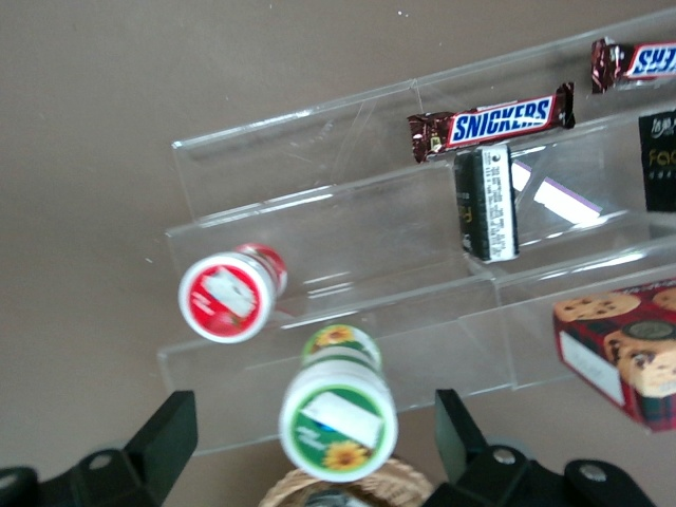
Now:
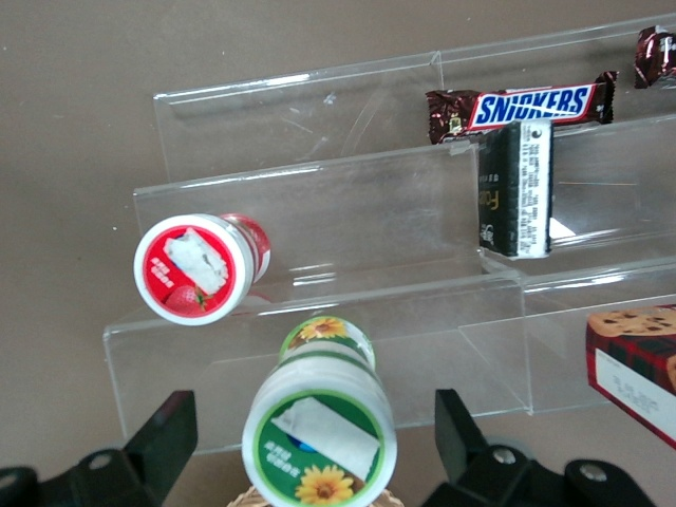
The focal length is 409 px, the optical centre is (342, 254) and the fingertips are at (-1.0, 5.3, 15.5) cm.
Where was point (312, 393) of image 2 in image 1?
[329, 388]
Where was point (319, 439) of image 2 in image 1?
[337, 422]
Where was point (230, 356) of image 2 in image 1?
[261, 362]
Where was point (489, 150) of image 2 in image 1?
[460, 172]
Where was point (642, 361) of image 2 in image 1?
[589, 340]
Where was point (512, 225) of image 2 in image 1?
[484, 235]
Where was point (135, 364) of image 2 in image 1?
[184, 376]
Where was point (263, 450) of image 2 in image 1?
[296, 433]
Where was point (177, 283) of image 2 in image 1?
[217, 311]
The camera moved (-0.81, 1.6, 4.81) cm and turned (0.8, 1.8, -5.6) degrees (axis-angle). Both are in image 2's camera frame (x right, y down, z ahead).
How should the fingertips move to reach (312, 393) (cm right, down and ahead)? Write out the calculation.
Same point in image 1: (329, 388)
Lens distortion: small
With the camera's turn undone = (329, 388) rotated by (-0.8, -1.8, 5.6) degrees = (303, 392)
Parallax in x = 303 − 312 = -9 px, too small to triangulate
Depth ≈ 13.7 cm
Right of the camera = (x − centre x) × depth ÷ focal length = (312 − 342) × 13.7 ÷ 409 = -1.0 cm
Down from the camera = (y − centre y) × depth ÷ focal length = (393 − 254) × 13.7 ÷ 409 = 4.7 cm
Offset = (right, down, depth) − fingertips = (-1.0, 4.7, 13.7) − (-1.0, 5.3, 15.5) = (0.0, -0.6, -1.8) cm
Is that point where the fingertips would close? yes
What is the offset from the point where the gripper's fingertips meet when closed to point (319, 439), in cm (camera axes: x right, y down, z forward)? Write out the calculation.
Same point in image 1: (337, 422)
Lens distortion: small
With the camera's turn undone = (337, 422) rotated by (-0.8, -1.8, 5.6) degrees = (307, 427)
Parallax in x = 307 − 319 = -12 px
Pixels from centre = 307 − 342 = -35 px
Depth = (focal length × move right − pixels from centre × move ahead) ÷ parallax = (409 × (-0.81) − (-35) × 4.81) ÷ (-12) = (-331.29 − (-168.35)) ÷ (-12) = -162.94 ÷ (-12) = 13.6 cm
Right of the camera = (x − centre x) × depth ÷ focal length = (319 − 342) × 13.6 ÷ 409 = -0.8 cm
Down from the camera = (y − centre y) × depth ÷ focal length = (439 − 254) × 13.6 ÷ 409 = 6.2 cm
Offset = (right, down, depth) − fingertips = (-0.8, 6.2, 13.6) − (-1.0, 5.3, 15.5) = (0.2, 0.9, -1.9) cm
Is that point where the fingertips would close? yes
